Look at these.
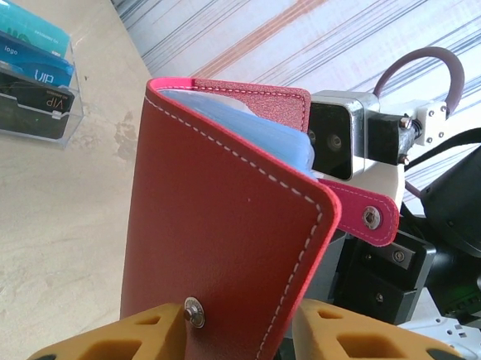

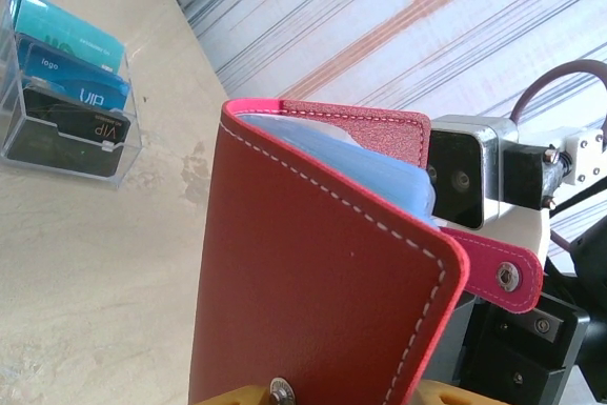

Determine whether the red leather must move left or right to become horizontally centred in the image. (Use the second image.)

left

